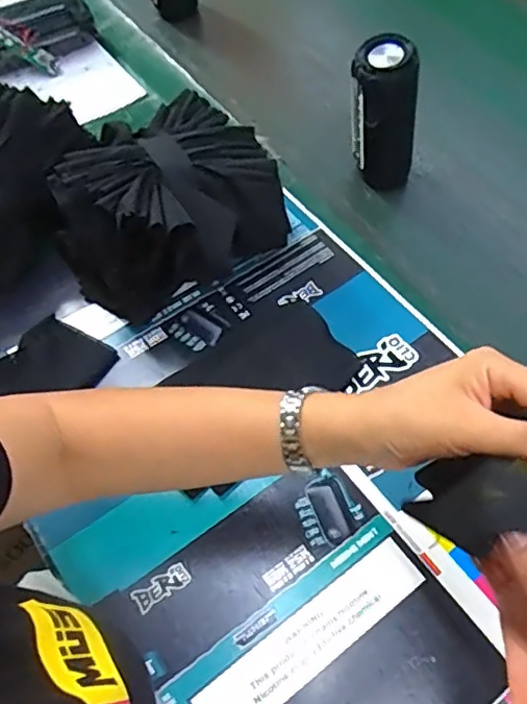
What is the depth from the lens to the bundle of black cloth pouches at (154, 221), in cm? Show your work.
Edge pixels: (64, 260), (267, 149)
True span across the line of sight: about 21.8 cm
Span in pixels = sqrt((267 - 64)^2 + (260 - 149)^2) = 231 px
Focal length: about 610 px
Distance = focal length * true span / span in pixels = 610 * 21.8 / 231 = 57.6 cm
